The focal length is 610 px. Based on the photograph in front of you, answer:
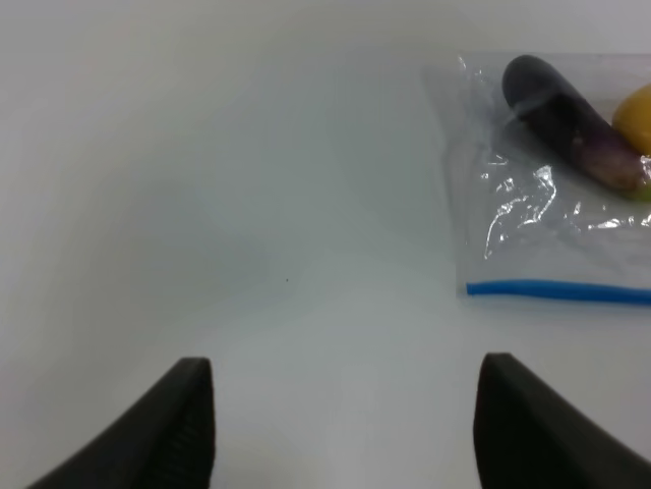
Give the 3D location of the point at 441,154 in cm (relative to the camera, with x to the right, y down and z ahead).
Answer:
(8.4, -7.1, 46.8)

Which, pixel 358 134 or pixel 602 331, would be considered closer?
pixel 602 331

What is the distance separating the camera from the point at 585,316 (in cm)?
38.5

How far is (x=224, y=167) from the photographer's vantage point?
0.448 m

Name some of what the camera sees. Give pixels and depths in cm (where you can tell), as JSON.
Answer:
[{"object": "clear flexible plastic zip bag", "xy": [529, 224]}, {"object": "plain white counter", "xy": [203, 204], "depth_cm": 42.7}]

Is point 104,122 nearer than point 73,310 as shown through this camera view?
No

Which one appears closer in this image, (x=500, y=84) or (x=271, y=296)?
(x=271, y=296)

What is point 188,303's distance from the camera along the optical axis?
1.240 ft

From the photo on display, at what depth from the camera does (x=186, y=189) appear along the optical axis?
434 millimetres

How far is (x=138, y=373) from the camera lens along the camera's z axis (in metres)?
0.348

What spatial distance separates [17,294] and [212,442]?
12.06 inches

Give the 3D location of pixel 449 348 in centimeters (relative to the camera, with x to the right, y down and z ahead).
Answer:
(7.0, 6.0, 36.7)

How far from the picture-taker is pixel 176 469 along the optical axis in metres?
0.098

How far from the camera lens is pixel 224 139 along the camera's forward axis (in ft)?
1.532

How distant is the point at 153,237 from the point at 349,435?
0.182 m

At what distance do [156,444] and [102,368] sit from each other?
11.14 inches

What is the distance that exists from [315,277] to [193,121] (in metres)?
0.172

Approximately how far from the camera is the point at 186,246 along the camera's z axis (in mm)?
404
